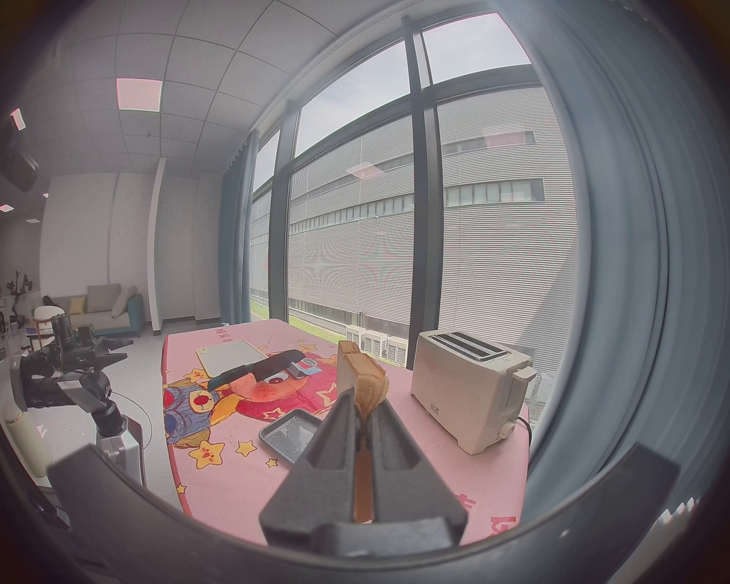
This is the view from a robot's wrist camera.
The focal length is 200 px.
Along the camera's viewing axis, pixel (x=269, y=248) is 1624 mm out.
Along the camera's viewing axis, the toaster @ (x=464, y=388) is 281 mm out.
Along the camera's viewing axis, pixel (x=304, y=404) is 382 mm out.
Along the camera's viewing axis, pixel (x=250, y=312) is 2134 mm out.
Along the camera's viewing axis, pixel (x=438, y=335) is 408 mm out.
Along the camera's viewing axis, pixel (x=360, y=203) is 1108 mm out.
